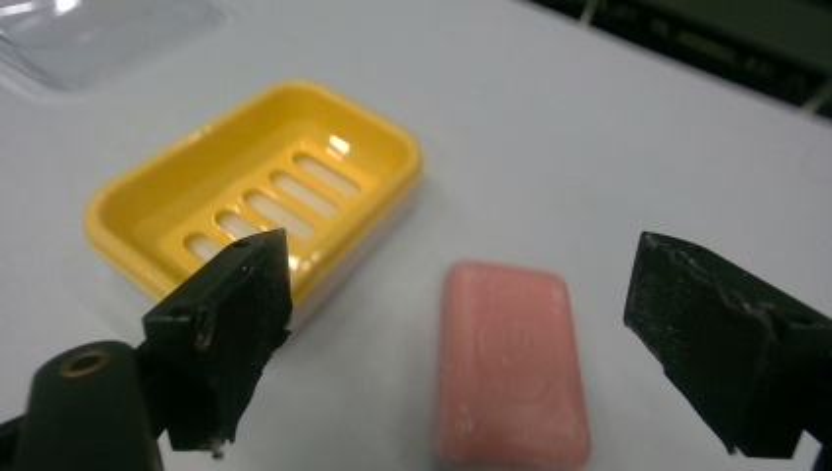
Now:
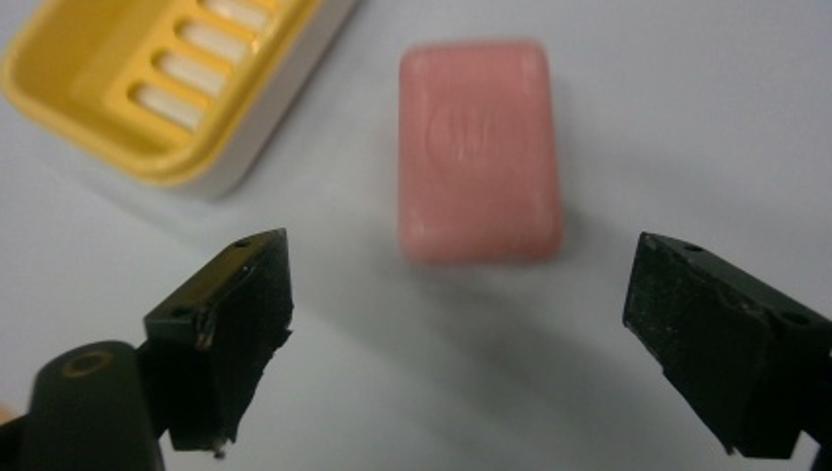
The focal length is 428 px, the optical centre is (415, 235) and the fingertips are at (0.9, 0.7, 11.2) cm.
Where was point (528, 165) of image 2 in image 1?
[561, 379]
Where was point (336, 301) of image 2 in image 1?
out of view
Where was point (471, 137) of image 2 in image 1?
[513, 345]
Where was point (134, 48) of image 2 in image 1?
[204, 203]
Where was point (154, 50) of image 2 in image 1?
[220, 209]
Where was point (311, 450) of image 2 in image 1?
out of view
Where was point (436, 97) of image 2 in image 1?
[484, 305]
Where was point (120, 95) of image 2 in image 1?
[177, 241]
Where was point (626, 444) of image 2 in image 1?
out of view
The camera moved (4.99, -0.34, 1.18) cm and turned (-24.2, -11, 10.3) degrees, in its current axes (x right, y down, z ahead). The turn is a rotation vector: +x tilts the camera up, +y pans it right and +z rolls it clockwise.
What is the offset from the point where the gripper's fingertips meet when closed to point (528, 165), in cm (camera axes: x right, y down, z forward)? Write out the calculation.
In image 1: (561, 379)
Lens distortion: small
With the camera's turn undone = (561, 379) rotated by (24.2, 11, -10.3) degrees = (662, 160)
Parallax in x = 662 - 528 = 134 px
Pixels from centre = 662 - 415 = 247 px
Depth = (focal length * move right - pixels from centre * move ahead) / parallax = (428 * 4.99 - 247 * 1.18) / 134 = (2135.72 - 291.46) / 134 = 1844.26 / 134 = 13.8 cm
Right of the camera = (x - centre x) * depth / focal length = (528 - 415) * 13.8 / 428 = 3.6 cm
Down from the camera = (y - centre y) * depth / focal length = (165 - 235) * 13.8 / 428 = -2.3 cm
From the fingertips = (right, down, depth) - fingertips = (3.6, -2.3, 13.8) - (0.9, 0.7, 11.2) = (2.7, -3.0, 2.6) cm
Between the fingers? no
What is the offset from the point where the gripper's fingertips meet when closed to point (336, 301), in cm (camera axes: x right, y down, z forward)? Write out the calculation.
In image 1: out of view, so can't triangulate
Depth by eye ≈ 16.3 cm
Right of the camera = (x - centre x) * depth / focal length = (336 - 415) * 16.3 / 428 = -3.0 cm
Down from the camera = (y - centre y) * depth / focal length = (301 - 235) * 16.3 / 428 = 2.5 cm
From the fingertips = (right, down, depth) - fingertips = (-3.0, 2.5, 16.3) - (0.9, 0.7, 11.2) = (-3.9, 1.8, 5.1) cm
Between the fingers? no
